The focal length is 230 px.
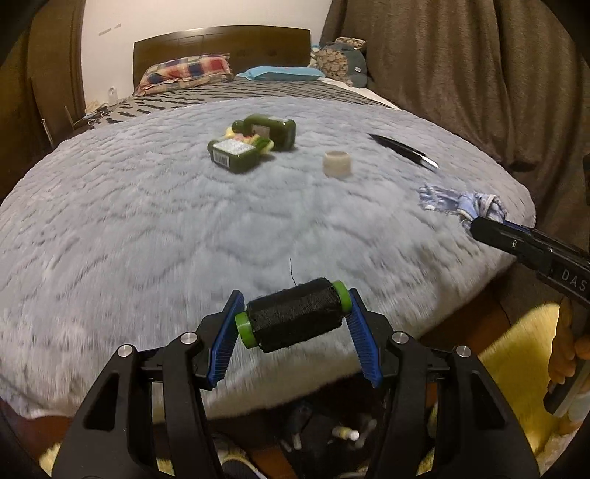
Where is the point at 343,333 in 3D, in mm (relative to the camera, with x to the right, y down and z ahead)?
(32, 65, 141)

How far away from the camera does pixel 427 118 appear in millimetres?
866

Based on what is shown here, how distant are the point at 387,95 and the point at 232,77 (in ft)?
3.189

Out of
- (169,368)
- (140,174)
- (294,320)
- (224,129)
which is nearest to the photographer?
(169,368)

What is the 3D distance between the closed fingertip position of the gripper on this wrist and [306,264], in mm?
45

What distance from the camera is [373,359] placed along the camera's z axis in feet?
0.225

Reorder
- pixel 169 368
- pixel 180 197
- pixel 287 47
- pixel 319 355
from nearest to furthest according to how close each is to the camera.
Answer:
pixel 169 368 → pixel 319 355 → pixel 180 197 → pixel 287 47

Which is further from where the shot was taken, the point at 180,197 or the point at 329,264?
the point at 180,197

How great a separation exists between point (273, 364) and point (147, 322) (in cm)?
9.3

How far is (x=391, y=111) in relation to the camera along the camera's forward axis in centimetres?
75.5

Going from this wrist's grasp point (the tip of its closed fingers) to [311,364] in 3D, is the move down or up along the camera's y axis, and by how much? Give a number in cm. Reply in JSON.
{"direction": "down", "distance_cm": 4.4}

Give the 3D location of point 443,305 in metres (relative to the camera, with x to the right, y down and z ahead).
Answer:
(0.137, 0.063, 0.171)

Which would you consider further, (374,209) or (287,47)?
(287,47)

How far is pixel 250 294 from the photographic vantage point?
0.499ft

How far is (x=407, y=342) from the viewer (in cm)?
7.1

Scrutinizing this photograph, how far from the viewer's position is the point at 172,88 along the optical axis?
1030 millimetres

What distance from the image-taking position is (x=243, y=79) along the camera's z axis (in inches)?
47.67

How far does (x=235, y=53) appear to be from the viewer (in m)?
1.293

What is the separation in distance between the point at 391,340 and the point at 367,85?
1.717 m

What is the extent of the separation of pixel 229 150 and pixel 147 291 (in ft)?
0.622

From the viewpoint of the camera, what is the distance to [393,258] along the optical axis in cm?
18.7

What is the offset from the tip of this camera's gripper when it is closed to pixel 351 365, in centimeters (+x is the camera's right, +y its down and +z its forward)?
(3.8, 5.1, 0.2)

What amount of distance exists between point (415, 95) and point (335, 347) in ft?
4.080

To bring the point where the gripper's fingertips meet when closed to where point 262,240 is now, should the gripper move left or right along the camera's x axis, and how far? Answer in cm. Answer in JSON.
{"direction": "left", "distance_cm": 2.6}

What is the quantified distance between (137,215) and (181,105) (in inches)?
30.27

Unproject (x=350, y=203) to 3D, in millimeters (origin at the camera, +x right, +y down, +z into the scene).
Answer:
(55, -34, 222)

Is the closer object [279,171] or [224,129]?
[279,171]
